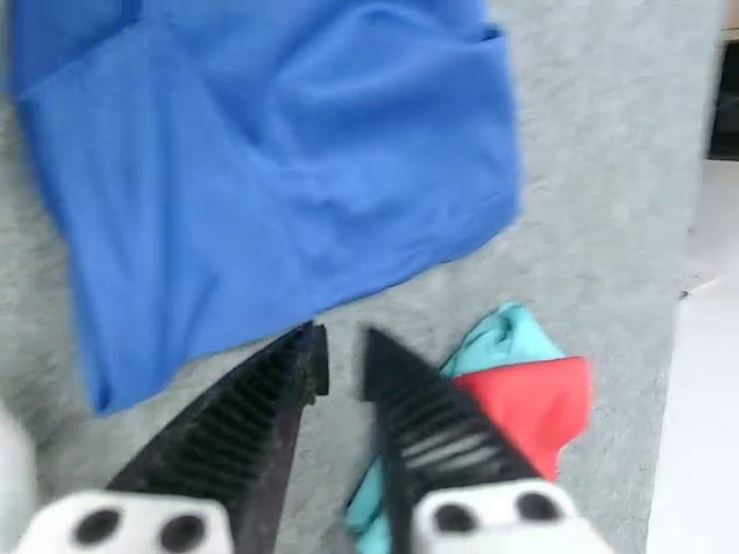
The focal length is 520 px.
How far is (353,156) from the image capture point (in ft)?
0.79

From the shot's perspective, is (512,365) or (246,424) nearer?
(246,424)

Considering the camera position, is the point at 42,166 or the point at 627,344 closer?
the point at 42,166

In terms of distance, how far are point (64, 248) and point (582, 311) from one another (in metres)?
0.33

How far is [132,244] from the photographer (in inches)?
7.66

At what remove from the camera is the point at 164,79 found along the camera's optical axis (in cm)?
18.9

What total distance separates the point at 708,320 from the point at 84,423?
121.2 centimetres

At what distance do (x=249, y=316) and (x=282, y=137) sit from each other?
78mm

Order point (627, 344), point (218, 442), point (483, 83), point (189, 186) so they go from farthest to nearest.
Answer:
1. point (627, 344)
2. point (483, 83)
3. point (189, 186)
4. point (218, 442)

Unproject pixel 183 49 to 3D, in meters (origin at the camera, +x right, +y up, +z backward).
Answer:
(-0.065, 0.079, -0.190)

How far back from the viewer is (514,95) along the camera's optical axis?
0.29m

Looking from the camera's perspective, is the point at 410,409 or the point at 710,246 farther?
the point at 710,246

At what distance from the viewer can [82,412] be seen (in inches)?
7.70

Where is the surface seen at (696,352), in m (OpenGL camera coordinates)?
(0.661, -0.165, -1.043)

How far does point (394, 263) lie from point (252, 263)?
77mm

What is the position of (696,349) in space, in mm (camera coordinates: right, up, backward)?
(664, -159, -1048)

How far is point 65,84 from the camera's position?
0.17 m

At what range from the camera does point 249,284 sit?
0.738ft

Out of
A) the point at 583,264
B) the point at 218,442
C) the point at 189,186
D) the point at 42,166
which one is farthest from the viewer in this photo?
the point at 583,264

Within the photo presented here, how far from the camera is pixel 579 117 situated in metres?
0.33

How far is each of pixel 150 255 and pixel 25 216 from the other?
0.137 feet

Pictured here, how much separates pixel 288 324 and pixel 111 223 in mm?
87

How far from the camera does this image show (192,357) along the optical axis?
0.710ft
